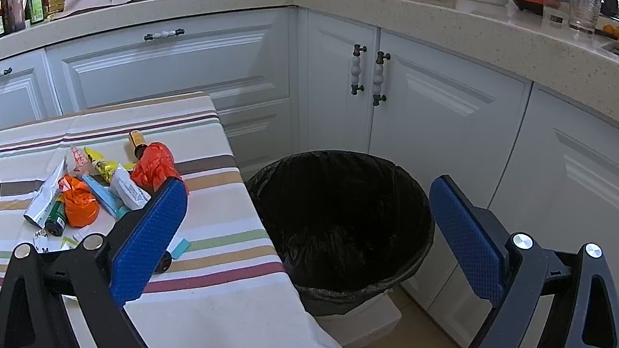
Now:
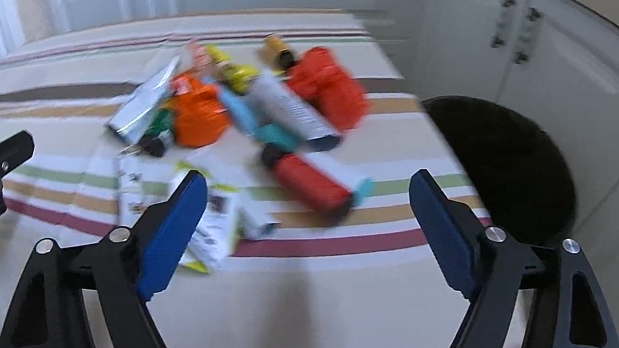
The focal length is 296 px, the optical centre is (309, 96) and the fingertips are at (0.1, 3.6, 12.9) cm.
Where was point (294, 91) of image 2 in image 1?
[135, 182]
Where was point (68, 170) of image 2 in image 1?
[4, 249]
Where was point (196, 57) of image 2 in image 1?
[77, 159]
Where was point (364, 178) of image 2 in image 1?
[182, 240]
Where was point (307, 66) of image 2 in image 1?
[144, 160]
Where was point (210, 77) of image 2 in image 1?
[87, 173]
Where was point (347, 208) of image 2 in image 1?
[167, 261]
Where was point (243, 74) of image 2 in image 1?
[109, 169]
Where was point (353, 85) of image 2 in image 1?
[171, 172]
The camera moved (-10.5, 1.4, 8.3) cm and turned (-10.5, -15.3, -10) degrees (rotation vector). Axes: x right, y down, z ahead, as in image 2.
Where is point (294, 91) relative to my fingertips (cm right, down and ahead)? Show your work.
In image 1: (135, 182)
Lens distortion: too large to triangulate
Estimated depth ≈ 24.0 cm
Right of the camera = (x - centre x) · depth / focal length = (294 - 309) · 24.0 / 296 = -1.2 cm
Down from the camera = (y - centre y) · depth / focal length = (91 - 96) · 24.0 / 296 = -0.4 cm
From the fingertips = (right, down, depth) - fingertips = (-1.2, -0.4, 24.0) - (0.1, 3.6, 12.9) = (-1.3, -4.0, 11.1) cm
If I closed now, would that point be between the fingertips? no
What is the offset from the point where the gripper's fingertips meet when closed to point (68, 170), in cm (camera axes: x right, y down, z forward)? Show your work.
In image 1: (4, 249)
Lens distortion: too large to triangulate
Estimated depth ≈ 18.1 cm
Right of the camera ≈ -20.3 cm
Down from the camera ≈ 6.2 cm
From the fingertips = (right, down, depth) - fingertips = (-20.3, 6.2, 18.1) - (0.1, 3.6, 12.9) = (-20.4, 2.6, 5.2) cm
If I closed now, would that point be between the fingertips? no
